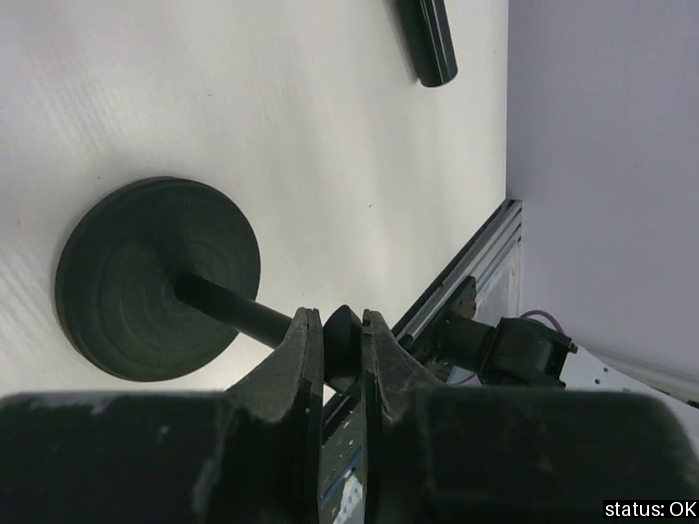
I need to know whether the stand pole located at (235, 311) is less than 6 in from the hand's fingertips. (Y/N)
Y.

